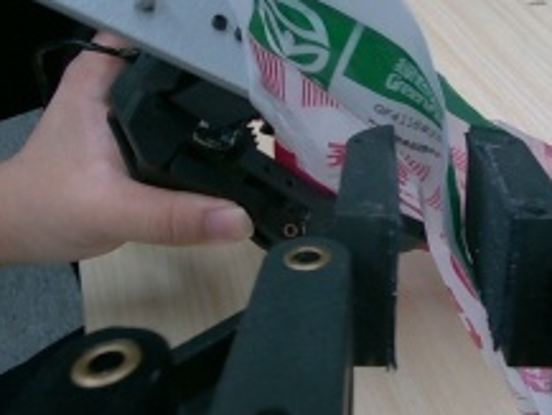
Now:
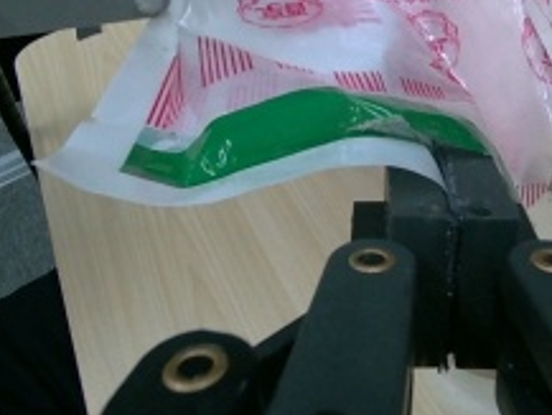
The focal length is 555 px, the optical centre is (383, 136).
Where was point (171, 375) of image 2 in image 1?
on the gripper
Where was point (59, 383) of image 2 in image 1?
out of view
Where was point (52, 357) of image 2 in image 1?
out of view
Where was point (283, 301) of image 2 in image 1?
out of view
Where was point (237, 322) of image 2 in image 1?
out of view
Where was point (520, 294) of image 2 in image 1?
on the gripper
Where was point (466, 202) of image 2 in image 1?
on the gripper
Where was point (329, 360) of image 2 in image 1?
on the gripper
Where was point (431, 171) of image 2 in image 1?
moved
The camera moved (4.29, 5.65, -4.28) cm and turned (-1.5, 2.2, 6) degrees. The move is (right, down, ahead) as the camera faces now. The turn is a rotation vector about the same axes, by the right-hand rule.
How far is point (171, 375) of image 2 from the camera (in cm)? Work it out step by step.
Match in image 1: it moves with the camera, so can't triangulate
Depth ≈ 5.6 cm
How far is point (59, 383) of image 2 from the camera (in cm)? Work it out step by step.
Match in image 1: out of view, so can't triangulate
Depth ≈ 36.1 cm
